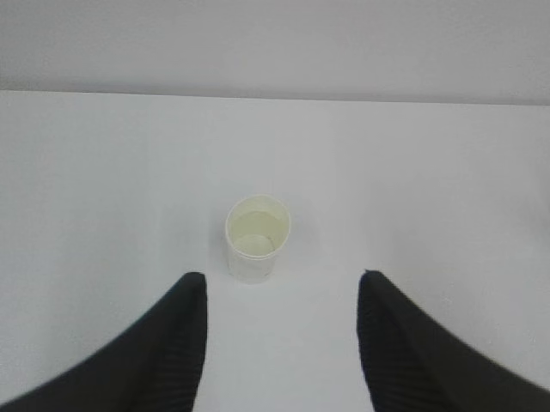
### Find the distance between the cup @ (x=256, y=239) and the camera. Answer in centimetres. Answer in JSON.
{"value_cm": 49.5}

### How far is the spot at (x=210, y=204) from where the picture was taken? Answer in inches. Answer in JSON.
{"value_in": 21.6}

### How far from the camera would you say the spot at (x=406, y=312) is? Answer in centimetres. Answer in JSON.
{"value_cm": 9.3}

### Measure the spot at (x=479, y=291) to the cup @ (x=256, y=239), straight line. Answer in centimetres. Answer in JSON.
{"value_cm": 27.9}

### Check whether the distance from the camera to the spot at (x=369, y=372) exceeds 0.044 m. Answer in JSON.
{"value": true}

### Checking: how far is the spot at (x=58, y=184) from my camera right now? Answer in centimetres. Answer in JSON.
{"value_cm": 53.8}

